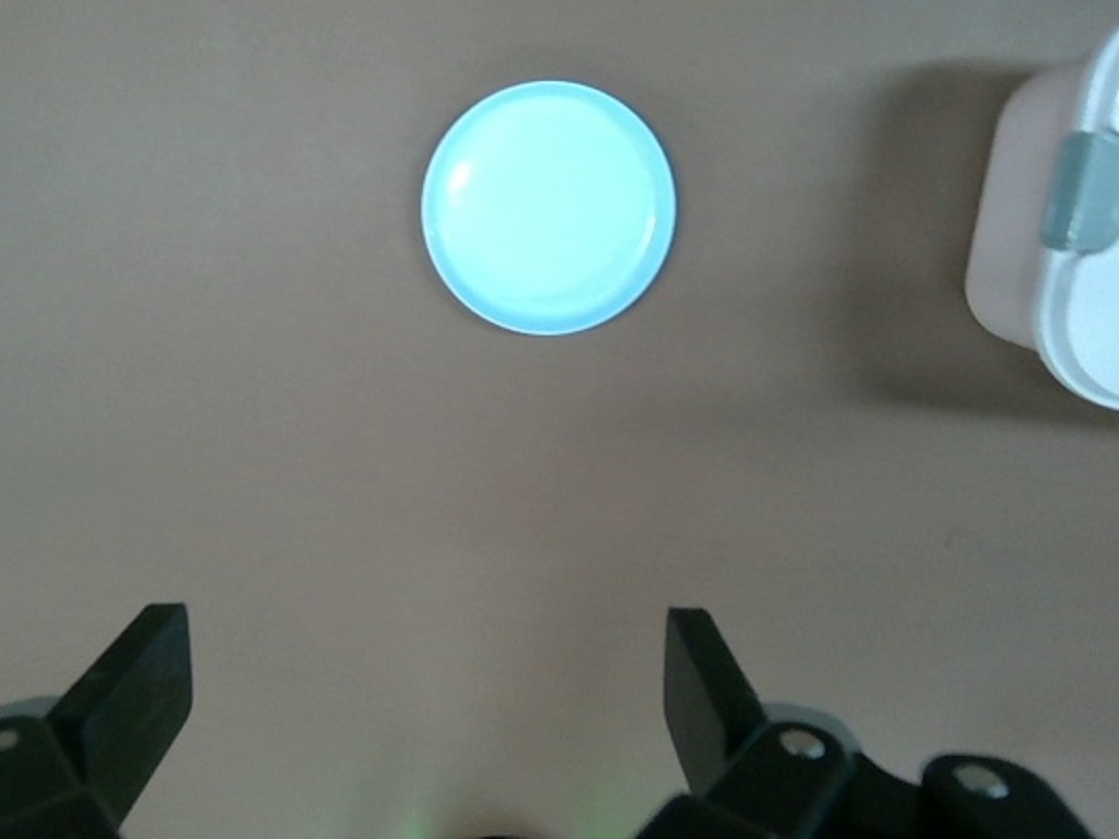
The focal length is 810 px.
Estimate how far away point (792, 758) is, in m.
0.10
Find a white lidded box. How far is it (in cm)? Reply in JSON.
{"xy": [1078, 246], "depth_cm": 44.5}
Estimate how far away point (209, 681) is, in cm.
70.3
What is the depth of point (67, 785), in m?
0.10
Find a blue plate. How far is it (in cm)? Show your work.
Location: (551, 207)
Edge pixels: (421, 209), (676, 209)
Apparent span = 676 - 421 = 255 px
True span ≈ 18.9 cm
Distance = focal length · true span / apparent span = 810 · 18.9 / 255 = 60.0 cm
